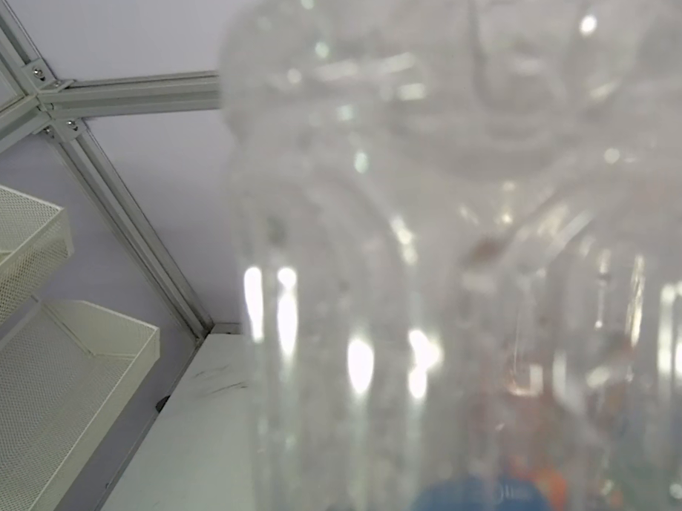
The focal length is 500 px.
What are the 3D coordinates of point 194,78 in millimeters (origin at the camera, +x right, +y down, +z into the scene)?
(-157, -189, 621)

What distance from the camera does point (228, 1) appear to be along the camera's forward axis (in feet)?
1.796

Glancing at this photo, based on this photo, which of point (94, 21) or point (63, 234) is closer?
point (63, 234)

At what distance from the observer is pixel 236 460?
72.2cm

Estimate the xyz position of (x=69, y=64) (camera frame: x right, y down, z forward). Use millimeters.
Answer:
(-308, -213, 684)

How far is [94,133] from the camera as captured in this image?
2.449 feet

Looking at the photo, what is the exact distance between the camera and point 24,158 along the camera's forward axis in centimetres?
70.7

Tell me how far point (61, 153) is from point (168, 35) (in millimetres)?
242

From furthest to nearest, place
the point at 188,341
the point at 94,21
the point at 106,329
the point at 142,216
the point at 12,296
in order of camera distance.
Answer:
the point at 188,341 → the point at 142,216 → the point at 106,329 → the point at 94,21 → the point at 12,296

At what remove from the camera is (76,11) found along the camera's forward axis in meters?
0.630

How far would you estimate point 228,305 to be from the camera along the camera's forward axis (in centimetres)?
91.1

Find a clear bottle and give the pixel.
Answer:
[496, 316]

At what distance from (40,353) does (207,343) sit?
24.9cm

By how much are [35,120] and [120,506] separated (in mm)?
461

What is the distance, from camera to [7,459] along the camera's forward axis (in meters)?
0.659

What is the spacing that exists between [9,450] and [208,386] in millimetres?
237

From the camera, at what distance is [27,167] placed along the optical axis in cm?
71.0

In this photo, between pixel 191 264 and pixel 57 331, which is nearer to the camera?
pixel 57 331
